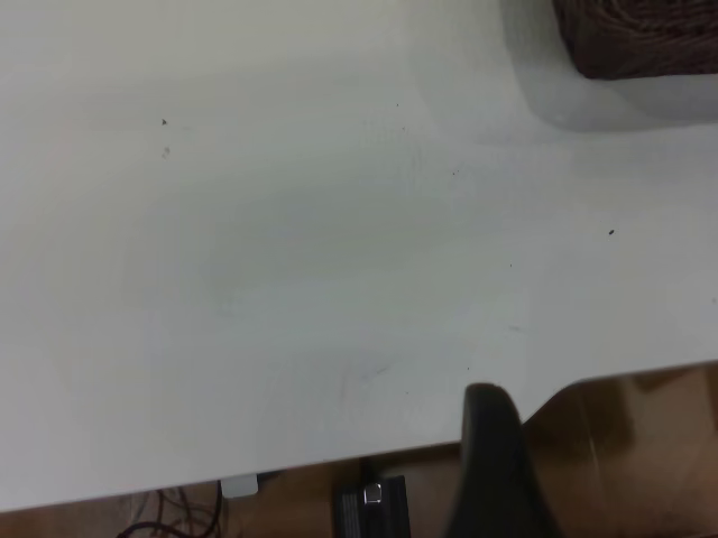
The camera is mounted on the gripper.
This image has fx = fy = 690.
Operator: Give the 3D distance separating the surface at (x=63, y=346) and the surface at (x=260, y=331).
Robot: Close to 0.116 m.
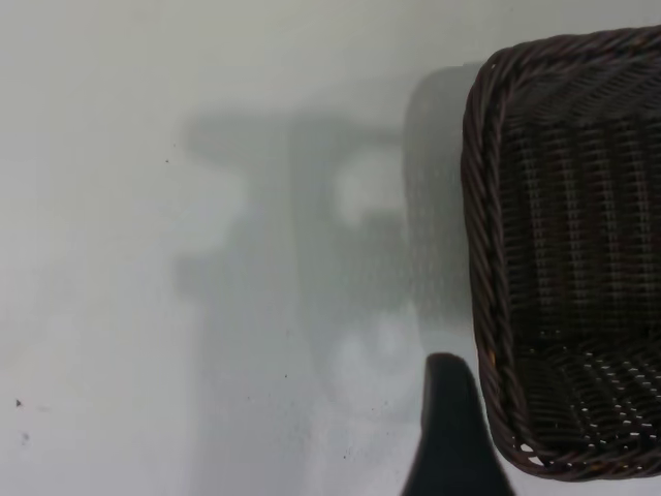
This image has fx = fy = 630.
Operator: Give the 3D distance separating the surface at (x=200, y=35) and the surface at (x=142, y=178).
Robot: Close to 0.088 m.
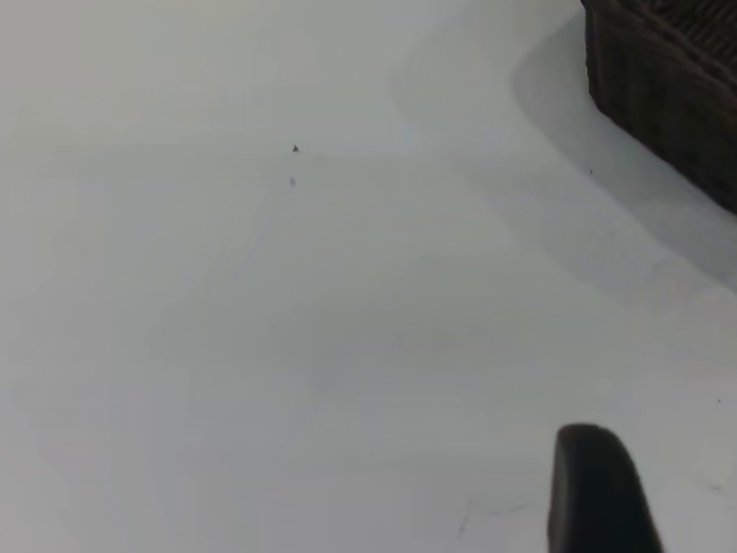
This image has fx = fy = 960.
Operator: Give the 3D distance separating the surface at (x=572, y=473) and the surface at (x=103, y=152).
Robot: Close to 0.443 m.
